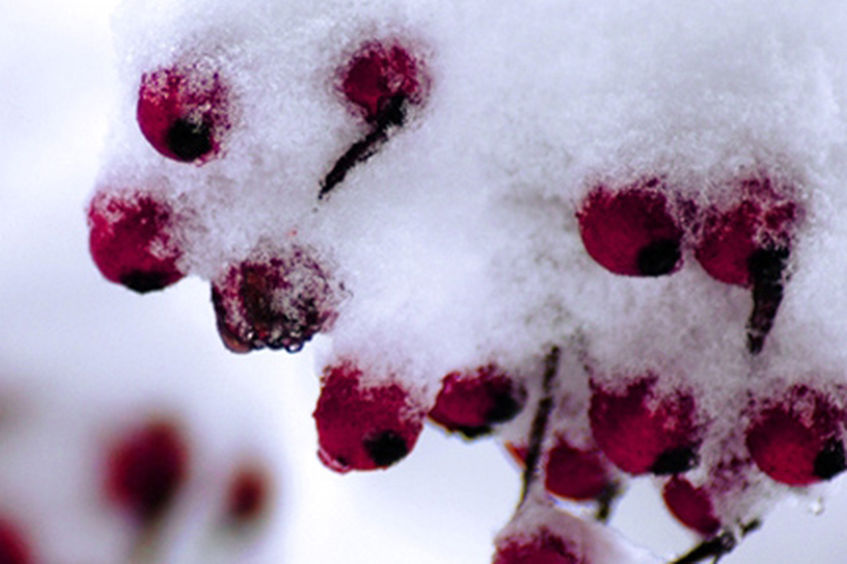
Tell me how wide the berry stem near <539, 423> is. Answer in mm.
Roughly 1 millimetre
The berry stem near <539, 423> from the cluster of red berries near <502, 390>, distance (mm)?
Roughly 4 millimetres
